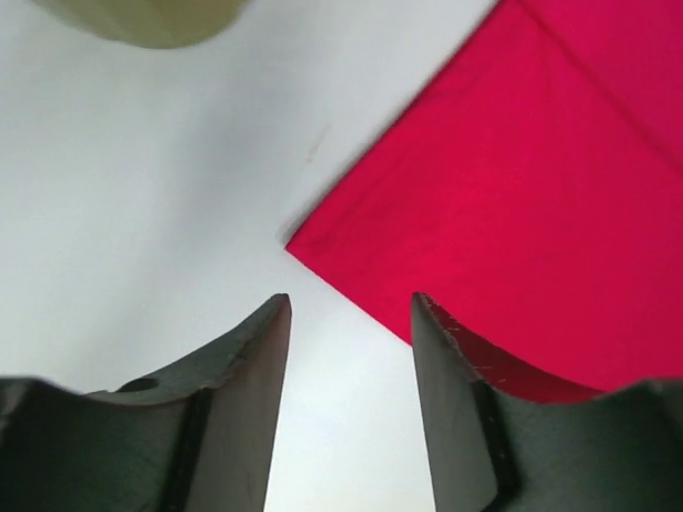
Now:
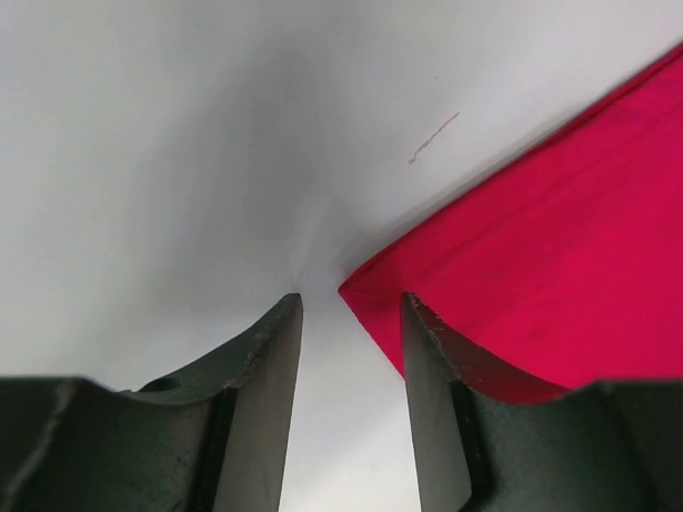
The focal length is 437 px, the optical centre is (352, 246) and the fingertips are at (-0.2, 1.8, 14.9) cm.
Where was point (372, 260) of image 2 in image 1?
[304, 223]
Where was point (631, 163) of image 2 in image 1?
[457, 121]
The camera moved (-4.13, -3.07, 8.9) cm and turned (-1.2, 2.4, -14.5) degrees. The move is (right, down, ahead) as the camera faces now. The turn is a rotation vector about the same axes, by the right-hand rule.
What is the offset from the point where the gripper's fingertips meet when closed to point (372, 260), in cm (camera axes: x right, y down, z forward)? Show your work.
In image 1: (304, 223)
Lens distortion: small
Without the rotation = (304, 223) rotated by (1.2, -2.4, 14.5) degrees = (294, 200)
Disparity in x = 294 - 372 = -78 px
Pixels from centre = 294 - 352 = -58 px
Depth = (focal length * move right - pixels from centre * move ahead) / disparity = (437 * (-4.13) - (-58) * 8.9) / (-78) = (-1804.81 - (-516.2)) / (-78) = -1288.61 / (-78) = 16.5 cm
Right of the camera = (x - centre x) * depth / focal length = (372 - 352) * 16.5 / 437 = 0.8 cm
Down from the camera = (y - centre y) * depth / focal length = (260 - 246) * 16.5 / 437 = 0.5 cm
Offset = (right, down, depth) - fingertips = (0.8, 0.5, 16.5) - (-0.2, 1.8, 14.9) = (1.0, -1.3, 1.6) cm
Would the fingertips close on that exact spot? no
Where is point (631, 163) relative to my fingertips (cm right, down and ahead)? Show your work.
In image 1: (457, 121)
Lens distortion: small
Without the rotation = (457, 121) rotated by (1.2, -2.4, 14.5) degrees = (467, 140)
Disparity in x = 467 - 631 = -164 px
Pixels from centre = 467 - 352 = 115 px
Depth = (focal length * move right - pixels from centre * move ahead) / disparity = (437 * (-4.13) - 115 * 8.9) / (-164) = (-1804.81 - 1023.5) / (-164) = -2828.31 / (-164) = 17.2 cm
Right of the camera = (x - centre x) * depth / focal length = (631 - 352) * 17.2 / 437 = 11.0 cm
Down from the camera = (y - centre y) * depth / focal length = (163 - 246) * 17.2 / 437 = -3.3 cm
Offset = (right, down, depth) - fingertips = (11.0, -3.3, 17.2) - (-0.2, 1.8, 14.9) = (11.2, -5.1, 2.3) cm
Would the fingertips close on that exact spot? no
